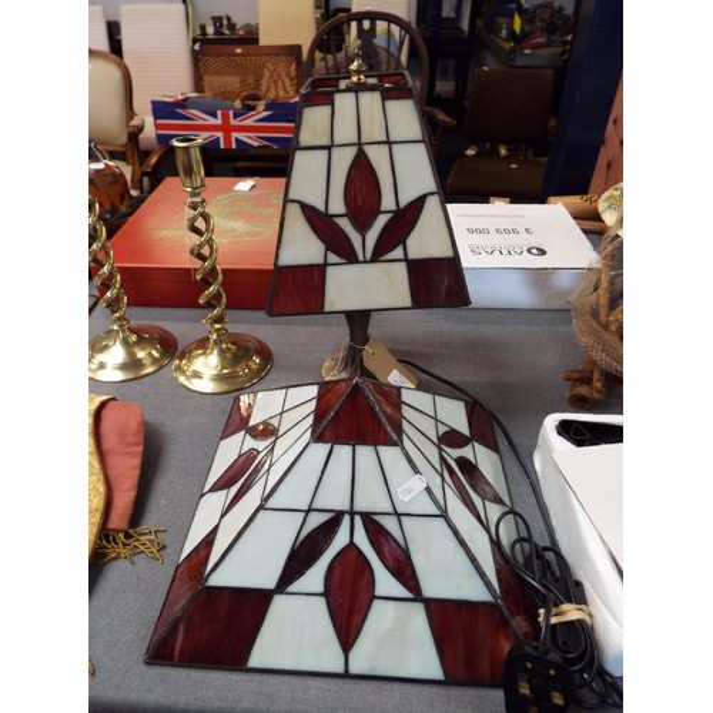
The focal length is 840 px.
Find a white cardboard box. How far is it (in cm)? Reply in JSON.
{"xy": [588, 522], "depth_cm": 74.9}
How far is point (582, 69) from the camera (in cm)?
144.7
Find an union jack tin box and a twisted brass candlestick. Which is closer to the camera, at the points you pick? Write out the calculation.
Union jack tin box: pixel (226, 124), depth ≈ 185.7 cm
Twisted brass candlestick: pixel (220, 345), depth ≈ 100.6 cm
Comparison: 100.6 < 185.7
Answer: twisted brass candlestick
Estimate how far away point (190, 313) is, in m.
1.117
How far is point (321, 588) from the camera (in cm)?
71.7
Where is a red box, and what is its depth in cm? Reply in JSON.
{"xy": [171, 244], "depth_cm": 112.3}
